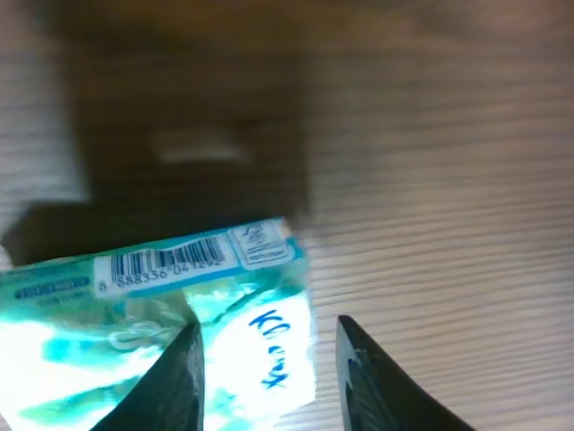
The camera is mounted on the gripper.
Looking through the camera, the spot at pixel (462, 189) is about 12 cm away.
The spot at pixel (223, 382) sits 10 cm from the camera.
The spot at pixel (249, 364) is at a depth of 10 cm.
